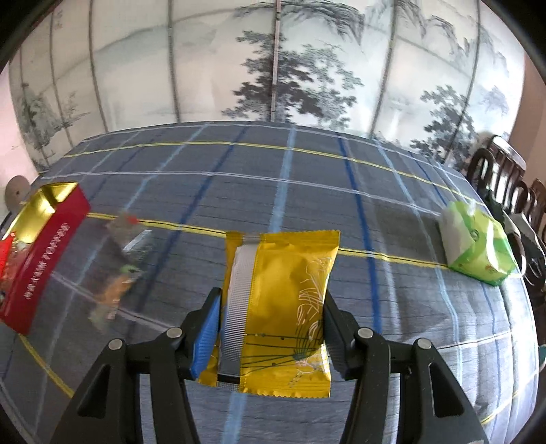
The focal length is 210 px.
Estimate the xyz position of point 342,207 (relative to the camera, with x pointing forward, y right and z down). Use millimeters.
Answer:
(253, 93, -36)

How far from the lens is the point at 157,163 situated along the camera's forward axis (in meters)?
0.315

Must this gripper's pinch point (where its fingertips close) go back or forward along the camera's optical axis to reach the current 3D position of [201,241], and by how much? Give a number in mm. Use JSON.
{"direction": "forward", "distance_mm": 78}

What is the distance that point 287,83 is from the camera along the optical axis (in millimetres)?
700

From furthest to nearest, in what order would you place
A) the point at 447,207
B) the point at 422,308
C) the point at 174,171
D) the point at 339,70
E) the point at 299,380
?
the point at 339,70 → the point at 174,171 → the point at 447,207 → the point at 422,308 → the point at 299,380

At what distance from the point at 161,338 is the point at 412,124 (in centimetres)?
117.9

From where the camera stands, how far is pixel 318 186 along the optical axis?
0.916ft

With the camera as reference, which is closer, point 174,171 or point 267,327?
point 267,327

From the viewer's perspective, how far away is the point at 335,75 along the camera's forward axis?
0.659 m

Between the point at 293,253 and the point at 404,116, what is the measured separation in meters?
1.070

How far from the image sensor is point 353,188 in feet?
0.928

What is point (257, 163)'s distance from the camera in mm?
312

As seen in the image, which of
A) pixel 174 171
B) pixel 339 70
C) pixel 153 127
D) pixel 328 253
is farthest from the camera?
pixel 339 70

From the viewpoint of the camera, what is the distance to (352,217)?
241 mm

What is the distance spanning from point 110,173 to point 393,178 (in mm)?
523

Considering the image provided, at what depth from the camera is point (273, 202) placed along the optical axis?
9.94 inches

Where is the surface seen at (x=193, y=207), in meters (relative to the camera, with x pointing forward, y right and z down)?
(0.241, -0.091, -0.034)

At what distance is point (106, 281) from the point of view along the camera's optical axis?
166mm

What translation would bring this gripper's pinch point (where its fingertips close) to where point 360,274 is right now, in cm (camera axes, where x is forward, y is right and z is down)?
(6.0, 8.9, 0.1)

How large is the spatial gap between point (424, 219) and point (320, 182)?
6.72 inches

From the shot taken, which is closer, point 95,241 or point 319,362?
point 319,362

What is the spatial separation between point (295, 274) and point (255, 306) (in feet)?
0.087

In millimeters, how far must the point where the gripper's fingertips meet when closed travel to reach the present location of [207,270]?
81

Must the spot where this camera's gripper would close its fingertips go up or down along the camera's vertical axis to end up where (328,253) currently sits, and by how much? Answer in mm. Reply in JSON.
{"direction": "up", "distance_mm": 26}

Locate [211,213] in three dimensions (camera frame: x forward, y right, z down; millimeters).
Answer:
(234, -66, -25)

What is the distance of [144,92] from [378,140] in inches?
48.08

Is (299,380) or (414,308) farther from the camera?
(414,308)
